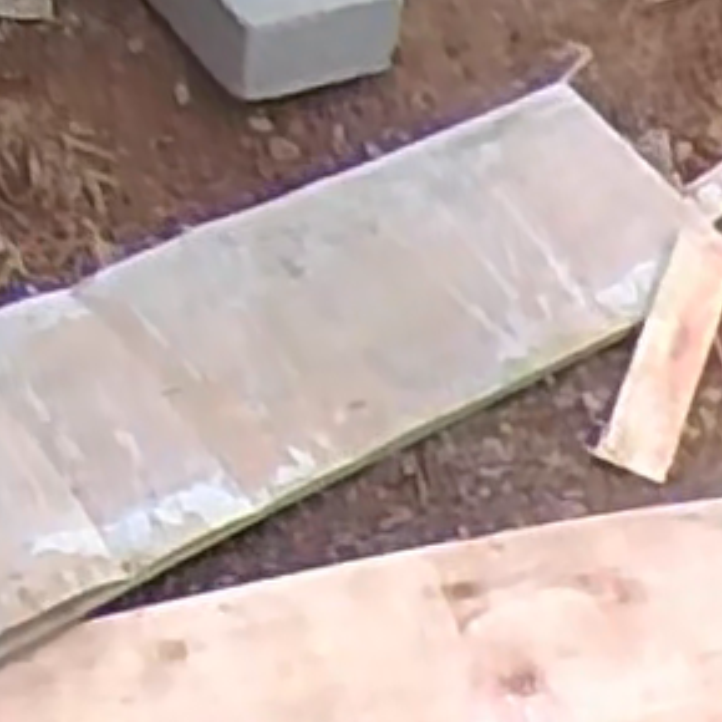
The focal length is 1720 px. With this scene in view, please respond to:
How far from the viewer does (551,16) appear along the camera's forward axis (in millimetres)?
1996

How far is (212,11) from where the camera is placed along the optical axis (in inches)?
69.60

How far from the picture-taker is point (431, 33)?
1.90 metres

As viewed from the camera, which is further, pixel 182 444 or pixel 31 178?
pixel 31 178

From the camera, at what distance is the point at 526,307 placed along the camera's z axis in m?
1.57

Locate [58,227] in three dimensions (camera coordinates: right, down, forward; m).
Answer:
(-0.288, -0.125, 1.664)

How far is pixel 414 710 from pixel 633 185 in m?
0.63

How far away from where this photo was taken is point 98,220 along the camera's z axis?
167.9cm

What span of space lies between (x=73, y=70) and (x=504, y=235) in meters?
0.47

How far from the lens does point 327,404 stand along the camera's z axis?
147.0 cm

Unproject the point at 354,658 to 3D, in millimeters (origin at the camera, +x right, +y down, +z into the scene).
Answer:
(-5, 233, 1337)

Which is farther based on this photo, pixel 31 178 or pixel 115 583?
pixel 31 178

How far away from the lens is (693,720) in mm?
1309

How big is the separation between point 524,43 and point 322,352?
622mm

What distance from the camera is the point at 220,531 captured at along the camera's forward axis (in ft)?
4.50

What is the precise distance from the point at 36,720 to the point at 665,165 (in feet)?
2.97

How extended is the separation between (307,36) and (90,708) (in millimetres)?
733

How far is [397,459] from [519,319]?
19.2cm

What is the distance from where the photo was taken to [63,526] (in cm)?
134.8

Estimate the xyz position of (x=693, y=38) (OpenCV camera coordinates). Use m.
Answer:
(0.373, -0.359, 1.974)

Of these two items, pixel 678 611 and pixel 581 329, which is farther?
pixel 581 329
